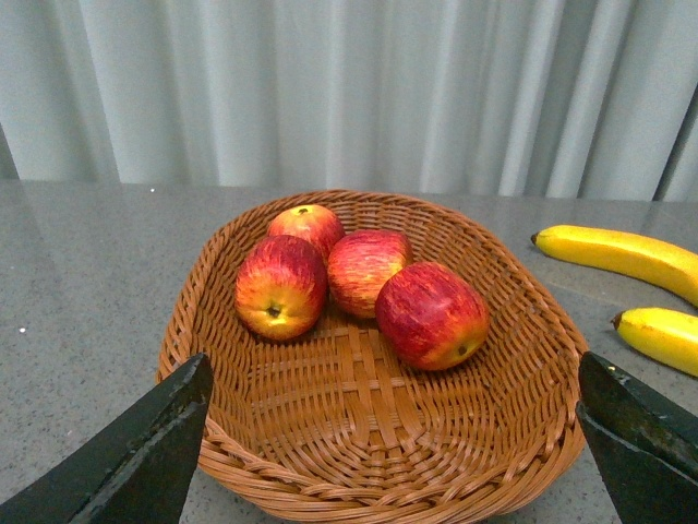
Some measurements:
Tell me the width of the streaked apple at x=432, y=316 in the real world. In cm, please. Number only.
7.1
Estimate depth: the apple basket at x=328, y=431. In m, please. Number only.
0.252
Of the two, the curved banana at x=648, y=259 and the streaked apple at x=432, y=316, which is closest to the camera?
streaked apple
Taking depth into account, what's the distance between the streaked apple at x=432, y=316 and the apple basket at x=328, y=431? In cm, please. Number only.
9.1
